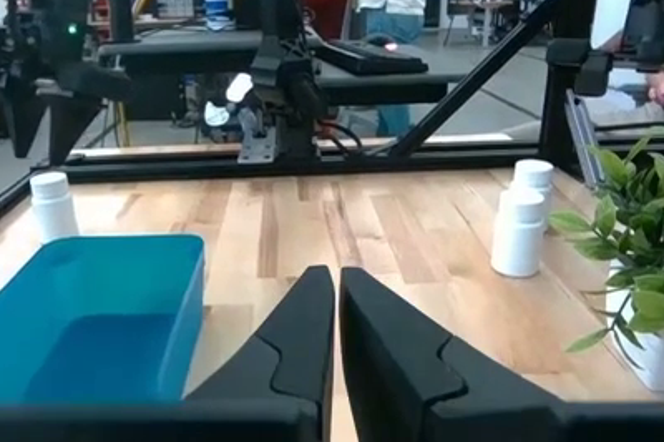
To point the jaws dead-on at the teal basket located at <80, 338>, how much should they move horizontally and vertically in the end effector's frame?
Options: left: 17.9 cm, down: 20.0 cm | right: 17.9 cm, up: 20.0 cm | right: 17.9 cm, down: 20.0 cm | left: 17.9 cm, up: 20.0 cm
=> left: 17.9 cm, down: 20.0 cm
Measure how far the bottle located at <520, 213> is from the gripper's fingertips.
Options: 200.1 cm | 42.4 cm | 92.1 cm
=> 42.4 cm
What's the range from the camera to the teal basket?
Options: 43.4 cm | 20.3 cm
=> 43.4 cm
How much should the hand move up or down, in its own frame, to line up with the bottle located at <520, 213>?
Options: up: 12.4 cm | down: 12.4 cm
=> down: 12.4 cm
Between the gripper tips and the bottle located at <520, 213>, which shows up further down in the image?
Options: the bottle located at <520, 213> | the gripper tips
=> the gripper tips
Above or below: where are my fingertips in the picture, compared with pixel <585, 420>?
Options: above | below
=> above
